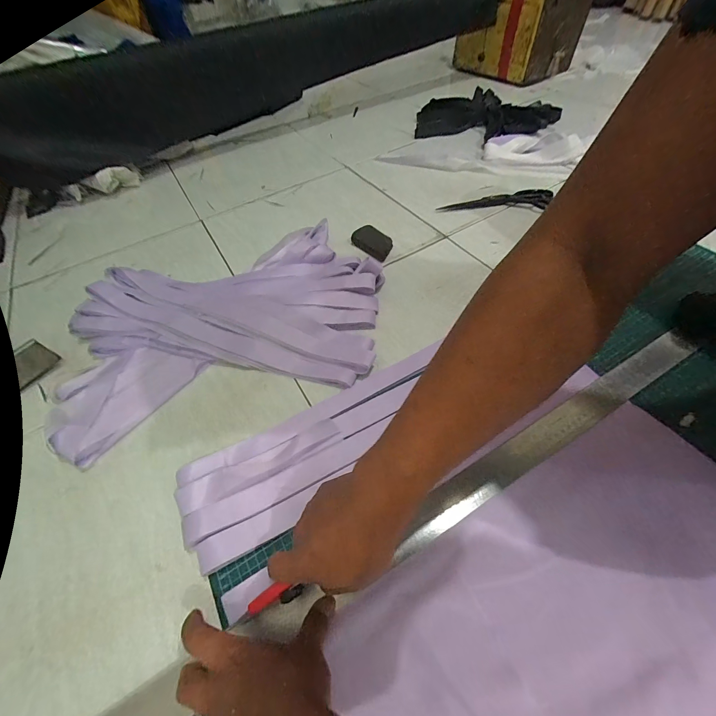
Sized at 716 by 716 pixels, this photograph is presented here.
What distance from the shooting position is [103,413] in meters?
0.442

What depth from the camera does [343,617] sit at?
11.57 inches

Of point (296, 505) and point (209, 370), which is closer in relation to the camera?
point (296, 505)

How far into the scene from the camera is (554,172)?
728mm

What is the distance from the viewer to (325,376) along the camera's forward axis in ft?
1.517

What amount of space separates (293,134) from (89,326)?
0.841 meters

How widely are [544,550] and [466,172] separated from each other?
78.4 centimetres

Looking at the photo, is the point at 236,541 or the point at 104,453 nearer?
the point at 236,541

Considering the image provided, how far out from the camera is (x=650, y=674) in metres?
0.261

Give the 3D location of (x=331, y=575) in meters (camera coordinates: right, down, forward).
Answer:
(-0.021, 0.168, 0.247)

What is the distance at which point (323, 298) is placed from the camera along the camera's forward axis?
1.701ft

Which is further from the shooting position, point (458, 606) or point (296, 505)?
point (296, 505)

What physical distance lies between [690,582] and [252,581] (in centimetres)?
40.7

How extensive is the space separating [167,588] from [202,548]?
0.172 ft

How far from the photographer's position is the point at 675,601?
11.34 inches

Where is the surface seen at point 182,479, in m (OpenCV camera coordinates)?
(-0.206, 0.143, 0.377)

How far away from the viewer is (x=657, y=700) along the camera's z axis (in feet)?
0.832

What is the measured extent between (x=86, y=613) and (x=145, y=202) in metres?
0.833

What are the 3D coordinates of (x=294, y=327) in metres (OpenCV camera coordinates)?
(-0.098, -0.046, 0.491)

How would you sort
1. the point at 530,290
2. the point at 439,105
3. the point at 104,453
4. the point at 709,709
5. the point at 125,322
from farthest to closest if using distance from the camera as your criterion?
the point at 439,105
the point at 125,322
the point at 104,453
the point at 709,709
the point at 530,290

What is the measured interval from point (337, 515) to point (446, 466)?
0.094 meters

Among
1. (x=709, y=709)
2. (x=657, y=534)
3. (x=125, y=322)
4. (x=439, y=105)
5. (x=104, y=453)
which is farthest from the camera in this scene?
(x=439, y=105)

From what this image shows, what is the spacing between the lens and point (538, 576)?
306 millimetres
